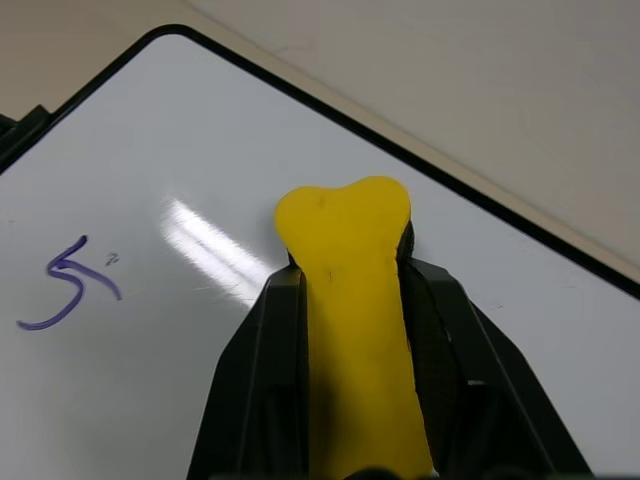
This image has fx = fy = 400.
If you stretched a string from the yellow eraser at column 349, row 290 straight to pixel column 576, row 295, how long would it be?
A: 0.033 m B: 0.062 m
B: 0.062 m
How far away does pixel column 367, row 366 sit from the point where this was shot?
A: 0.124 m B: 0.087 m C: 0.043 m D: 0.061 m
B: 0.087 m
I want to know how far pixel column 198, row 76 is from pixel column 384, row 215.
A: 0.349 m B: 0.084 m C: 0.171 m
B: 0.084 m
what is distance of the yellow eraser at column 349, row 290 to the camera
A: 0.021 m B: 0.092 m C: 0.044 m D: 0.194 m
B: 0.092 m
Camera distance of pixel column 340, row 249?
A: 0.097 m B: 0.145 m
A: 0.097 m
What's the z-distance of pixel column 408, row 247 from the camera?
A: 0.047 m B: 0.021 m C: 0.225 m D: 0.102 m
D: 0.102 m
